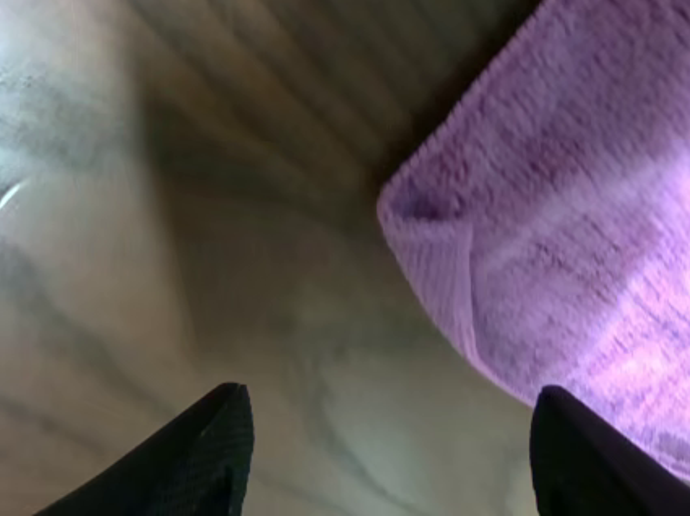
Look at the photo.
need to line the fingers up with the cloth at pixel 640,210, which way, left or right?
Confirmed: right.

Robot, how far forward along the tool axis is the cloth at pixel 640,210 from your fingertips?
65 millimeters from the fingertips.

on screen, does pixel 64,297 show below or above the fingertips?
In the picture, pixel 64,297 is above the fingertips.

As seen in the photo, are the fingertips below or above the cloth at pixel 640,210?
The fingertips appear below the cloth at pixel 640,210 in the photo.

